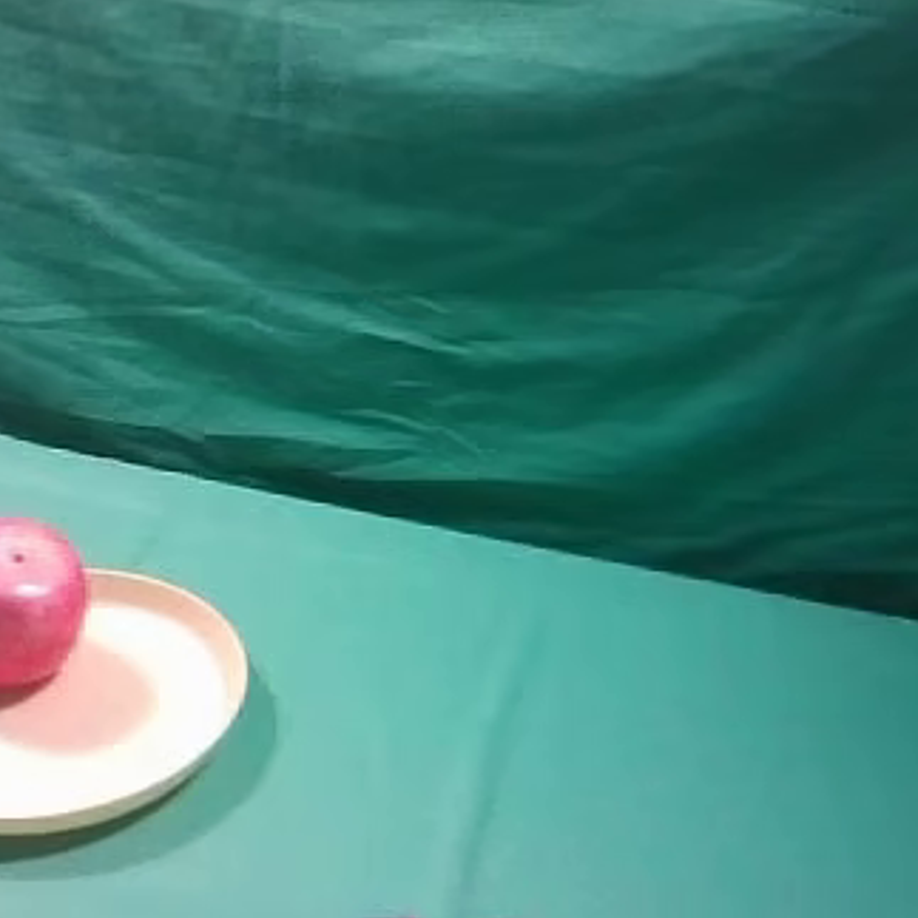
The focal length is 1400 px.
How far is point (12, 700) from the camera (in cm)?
66.8
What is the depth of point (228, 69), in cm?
73.7
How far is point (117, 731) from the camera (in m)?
0.653
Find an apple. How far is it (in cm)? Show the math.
Position in the image: (7, 589)
Edge pixels: (2, 518), (2, 686)
Span in the image = 686 - 518 = 168 px
Physical span ≈ 7.6 cm
Depth = focal length * physical span / span in the image = 1400 * 7.6 / 168 = 63.3 cm
